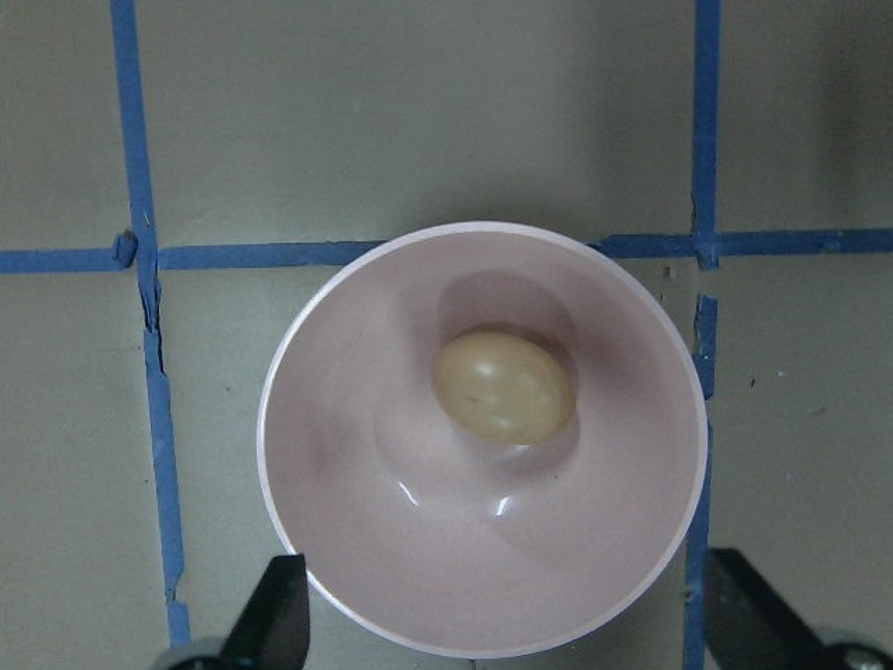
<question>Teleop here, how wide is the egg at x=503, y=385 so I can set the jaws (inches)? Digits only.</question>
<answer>2.2</answer>
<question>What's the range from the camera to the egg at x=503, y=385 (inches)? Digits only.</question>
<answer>9.4</answer>
